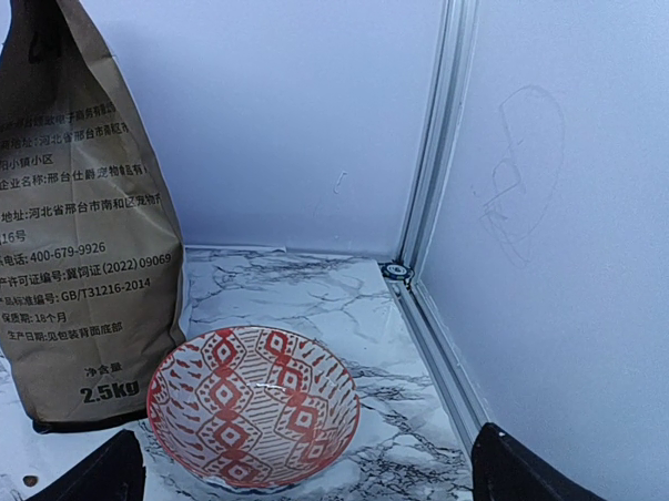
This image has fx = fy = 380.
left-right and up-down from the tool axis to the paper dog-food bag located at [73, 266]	5 in to the left / 0 in up
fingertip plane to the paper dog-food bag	4 in
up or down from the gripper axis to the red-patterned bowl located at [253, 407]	down
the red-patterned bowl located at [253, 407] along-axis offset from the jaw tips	5 in
